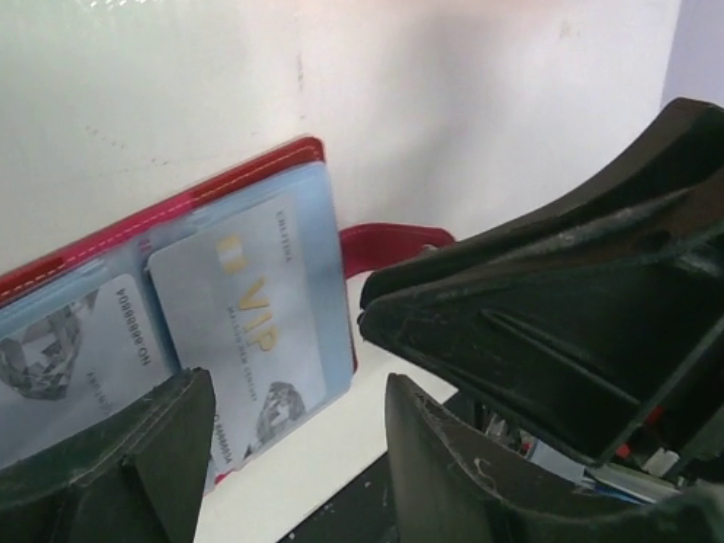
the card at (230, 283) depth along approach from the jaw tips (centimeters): 4
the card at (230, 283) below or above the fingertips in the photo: above
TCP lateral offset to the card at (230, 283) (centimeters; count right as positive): -2
